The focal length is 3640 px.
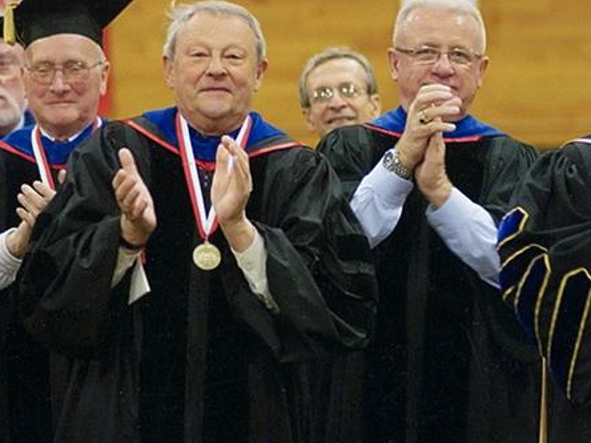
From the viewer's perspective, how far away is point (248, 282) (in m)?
9.84

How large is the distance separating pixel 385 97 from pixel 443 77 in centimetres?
865

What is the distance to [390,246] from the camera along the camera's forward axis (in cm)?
1154

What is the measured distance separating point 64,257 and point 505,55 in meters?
10.4

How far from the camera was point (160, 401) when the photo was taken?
32.9ft

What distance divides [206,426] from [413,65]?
1.82 metres

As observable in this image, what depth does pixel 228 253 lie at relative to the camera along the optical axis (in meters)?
9.99

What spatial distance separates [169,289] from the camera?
10.1 meters

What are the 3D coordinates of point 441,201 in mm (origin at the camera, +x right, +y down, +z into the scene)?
(441, -60, 11040)

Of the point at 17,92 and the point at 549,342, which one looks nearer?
the point at 549,342

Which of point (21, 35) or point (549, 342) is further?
point (21, 35)

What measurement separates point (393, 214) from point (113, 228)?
5.26 ft

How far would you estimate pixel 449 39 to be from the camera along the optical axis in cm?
1132

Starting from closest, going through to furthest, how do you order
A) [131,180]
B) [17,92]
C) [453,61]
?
[131,180], [453,61], [17,92]

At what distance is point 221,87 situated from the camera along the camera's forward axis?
1018cm

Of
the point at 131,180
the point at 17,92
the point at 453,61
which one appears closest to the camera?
the point at 131,180

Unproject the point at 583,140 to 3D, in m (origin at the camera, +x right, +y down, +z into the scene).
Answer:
(0.78, -0.22, 9.94)

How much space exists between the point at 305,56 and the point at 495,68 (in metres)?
1.06

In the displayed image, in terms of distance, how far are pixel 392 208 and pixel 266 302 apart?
138 cm

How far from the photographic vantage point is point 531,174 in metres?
9.98

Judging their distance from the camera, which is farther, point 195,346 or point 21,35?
point 21,35

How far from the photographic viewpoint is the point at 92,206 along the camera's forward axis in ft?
33.3

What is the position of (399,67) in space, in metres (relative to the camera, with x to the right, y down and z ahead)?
(0.33, -0.49, 11.51)
